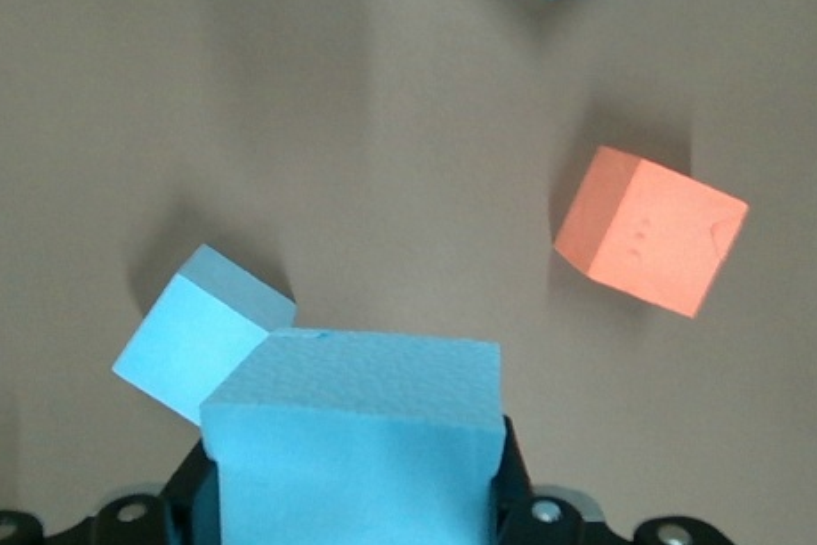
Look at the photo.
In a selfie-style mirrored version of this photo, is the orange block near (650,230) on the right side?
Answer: no
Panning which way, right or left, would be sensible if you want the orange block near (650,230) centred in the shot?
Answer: right
